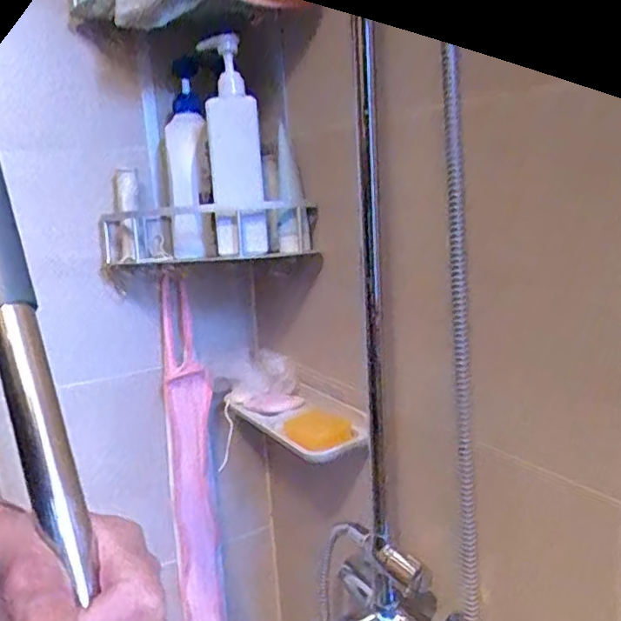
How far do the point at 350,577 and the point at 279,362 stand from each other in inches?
11.30

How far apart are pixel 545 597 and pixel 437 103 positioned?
1.418 ft

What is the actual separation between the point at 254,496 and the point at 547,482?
1.931 ft

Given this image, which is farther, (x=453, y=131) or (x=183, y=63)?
(x=183, y=63)

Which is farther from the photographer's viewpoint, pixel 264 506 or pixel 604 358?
pixel 264 506

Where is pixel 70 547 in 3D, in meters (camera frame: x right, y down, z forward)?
(-0.102, 0.101, 0.264)

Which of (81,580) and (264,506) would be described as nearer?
(81,580)

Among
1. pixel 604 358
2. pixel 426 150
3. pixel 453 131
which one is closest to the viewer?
pixel 453 131

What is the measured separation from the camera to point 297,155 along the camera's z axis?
0.74 m

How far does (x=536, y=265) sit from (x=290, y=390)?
0.36 m

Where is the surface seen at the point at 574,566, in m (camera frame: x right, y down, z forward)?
(0.210, 0.204, 0.494)

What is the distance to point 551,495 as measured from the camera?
50.5 centimetres

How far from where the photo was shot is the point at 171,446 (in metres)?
0.87

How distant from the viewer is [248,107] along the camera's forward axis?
28.24 inches

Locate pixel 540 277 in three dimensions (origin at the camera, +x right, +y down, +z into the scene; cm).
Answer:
(23.0, -3.3, 62.0)

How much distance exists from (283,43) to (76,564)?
64.3 centimetres

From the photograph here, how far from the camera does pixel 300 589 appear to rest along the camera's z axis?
0.99 m

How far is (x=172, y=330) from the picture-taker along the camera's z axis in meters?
0.86

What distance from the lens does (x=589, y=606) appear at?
491mm

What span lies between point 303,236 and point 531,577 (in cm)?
42.3

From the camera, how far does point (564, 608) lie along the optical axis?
0.51 metres

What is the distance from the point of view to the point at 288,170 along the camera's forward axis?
709mm

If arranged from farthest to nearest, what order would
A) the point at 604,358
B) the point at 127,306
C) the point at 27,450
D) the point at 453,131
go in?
1. the point at 127,306
2. the point at 604,358
3. the point at 453,131
4. the point at 27,450
